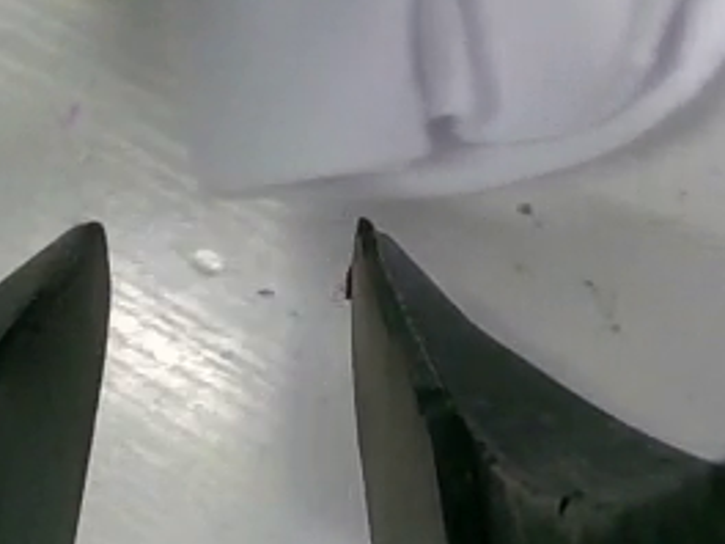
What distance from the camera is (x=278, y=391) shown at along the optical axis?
20.1 cm

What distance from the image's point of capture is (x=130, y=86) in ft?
0.662

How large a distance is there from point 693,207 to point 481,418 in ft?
0.369

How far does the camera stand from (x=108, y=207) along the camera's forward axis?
0.669 ft

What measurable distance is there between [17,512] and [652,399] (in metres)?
0.118

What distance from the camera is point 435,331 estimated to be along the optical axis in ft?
0.358

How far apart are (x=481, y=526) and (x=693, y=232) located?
0.420 feet

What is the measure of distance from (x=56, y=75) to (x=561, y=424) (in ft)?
0.482

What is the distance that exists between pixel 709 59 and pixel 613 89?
0.017m

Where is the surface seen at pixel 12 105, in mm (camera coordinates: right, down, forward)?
(-69, -32, 206)

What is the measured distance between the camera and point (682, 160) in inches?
7.40

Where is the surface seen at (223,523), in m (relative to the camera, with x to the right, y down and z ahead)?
(-0.026, 0.045, 0.204)

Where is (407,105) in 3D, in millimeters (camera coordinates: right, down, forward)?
(8, -29, 189)

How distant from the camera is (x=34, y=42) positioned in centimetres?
20.4

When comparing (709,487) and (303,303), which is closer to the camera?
(709,487)

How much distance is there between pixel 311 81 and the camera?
0.618ft

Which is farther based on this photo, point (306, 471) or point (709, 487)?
point (306, 471)

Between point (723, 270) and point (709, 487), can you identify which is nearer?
point (709, 487)

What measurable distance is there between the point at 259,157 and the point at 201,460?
2.24 inches

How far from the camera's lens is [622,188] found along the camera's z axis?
19.0 cm

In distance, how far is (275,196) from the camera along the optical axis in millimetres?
199
